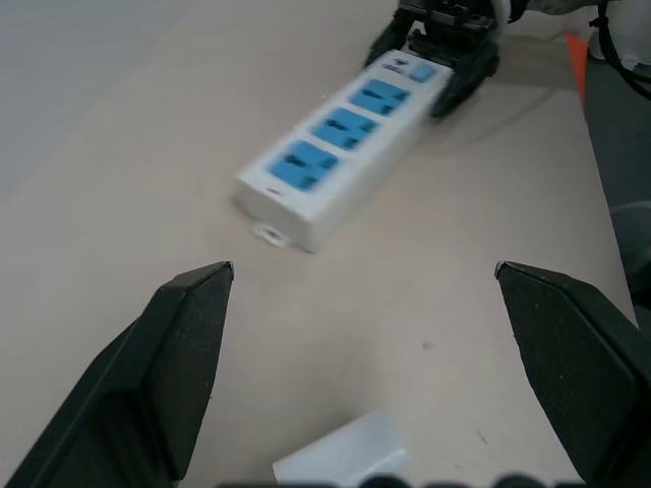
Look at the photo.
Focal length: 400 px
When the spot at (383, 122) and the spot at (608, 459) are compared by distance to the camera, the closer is the spot at (608, 459).
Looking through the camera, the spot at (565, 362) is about 0.075m away.
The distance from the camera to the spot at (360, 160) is 0.236m.
